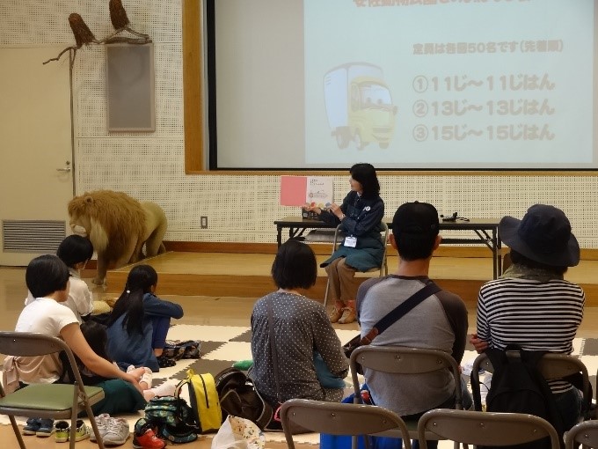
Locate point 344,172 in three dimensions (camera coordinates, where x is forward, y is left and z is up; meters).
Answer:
(8.97, -0.44, 0.50)

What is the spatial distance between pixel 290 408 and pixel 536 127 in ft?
22.0

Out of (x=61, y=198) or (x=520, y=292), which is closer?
(x=520, y=292)

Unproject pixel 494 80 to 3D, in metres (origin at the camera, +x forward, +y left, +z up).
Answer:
(8.73, -1.87, 1.37)

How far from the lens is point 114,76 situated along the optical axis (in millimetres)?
9312

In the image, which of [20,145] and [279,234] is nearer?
[279,234]

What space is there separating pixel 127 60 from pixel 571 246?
700 cm

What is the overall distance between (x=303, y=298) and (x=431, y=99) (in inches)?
210

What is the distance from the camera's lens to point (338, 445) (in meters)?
3.12

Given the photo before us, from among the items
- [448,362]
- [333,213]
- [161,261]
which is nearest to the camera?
[448,362]

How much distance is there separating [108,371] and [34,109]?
5.99 metres

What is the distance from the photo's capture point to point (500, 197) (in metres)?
8.68

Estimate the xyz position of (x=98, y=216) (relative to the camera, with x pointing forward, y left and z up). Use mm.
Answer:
(8055, 1762, 74)

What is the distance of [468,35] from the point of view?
28.7 feet

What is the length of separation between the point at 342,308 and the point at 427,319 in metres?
3.76

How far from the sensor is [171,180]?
9312mm

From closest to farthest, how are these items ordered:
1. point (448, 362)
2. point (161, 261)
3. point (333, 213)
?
point (448, 362)
point (333, 213)
point (161, 261)

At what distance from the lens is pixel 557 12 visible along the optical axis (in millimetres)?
8555

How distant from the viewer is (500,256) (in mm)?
7508

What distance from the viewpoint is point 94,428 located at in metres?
3.70

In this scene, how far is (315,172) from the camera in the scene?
902 cm

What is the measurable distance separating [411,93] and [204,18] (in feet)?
7.27
